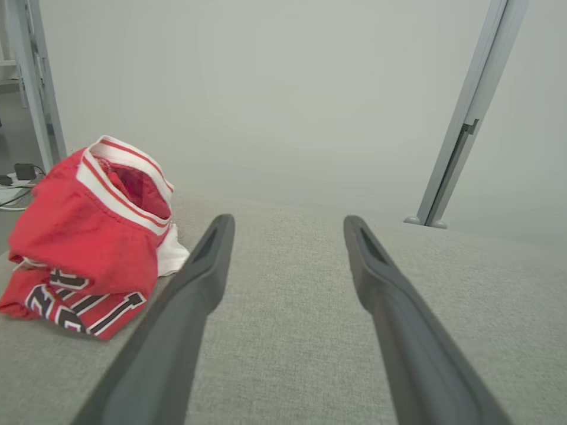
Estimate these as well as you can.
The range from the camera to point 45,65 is 710 millimeters.
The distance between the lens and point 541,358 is 236 millimeters.
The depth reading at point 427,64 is 574 millimeters.
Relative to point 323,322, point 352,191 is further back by 477 millimeters.
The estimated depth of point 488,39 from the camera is 535 millimeters.
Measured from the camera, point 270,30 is 596 millimeters away.
